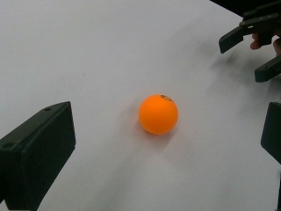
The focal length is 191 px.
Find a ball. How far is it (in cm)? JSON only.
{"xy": [158, 114], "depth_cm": 17.7}
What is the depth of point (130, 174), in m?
0.171
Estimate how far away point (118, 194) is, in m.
0.159
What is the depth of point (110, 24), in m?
0.303
